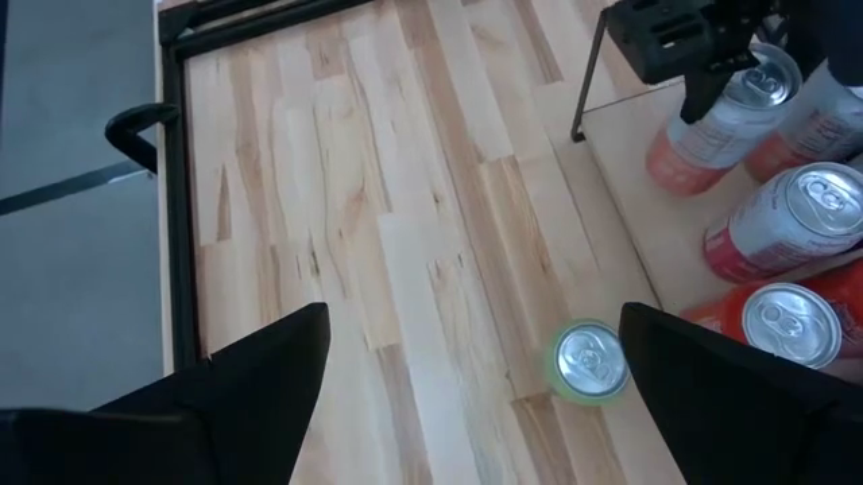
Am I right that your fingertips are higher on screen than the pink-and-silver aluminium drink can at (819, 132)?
No.

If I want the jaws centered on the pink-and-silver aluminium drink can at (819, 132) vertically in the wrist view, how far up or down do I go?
0.025 m up.

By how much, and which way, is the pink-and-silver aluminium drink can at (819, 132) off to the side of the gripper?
0.288 m right.

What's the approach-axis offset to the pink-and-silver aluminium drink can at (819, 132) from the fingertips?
0.251 m.

